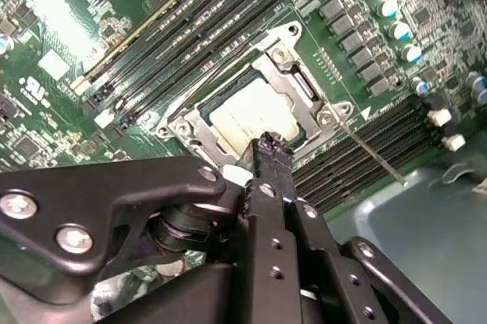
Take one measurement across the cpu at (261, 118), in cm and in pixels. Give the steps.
Real size ≈ 4.0 cm
Edges: (228, 141), (286, 102)
Size in the image = √((286 − 228)² + (141 − 102)²) = 70 px
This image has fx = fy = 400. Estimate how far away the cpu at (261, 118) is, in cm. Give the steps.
Depth = focal length × real size ÷ size in the image = 400 × 4.0 ÷ 70 = 22.9 cm
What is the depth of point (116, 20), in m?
0.208
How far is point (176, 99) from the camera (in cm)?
22.8
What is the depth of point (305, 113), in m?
0.227
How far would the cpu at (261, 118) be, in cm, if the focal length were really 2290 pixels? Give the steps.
Depth = focal length × real size ÷ size in the image = 2290 × 4.0 ÷ 70 = 130.9 cm
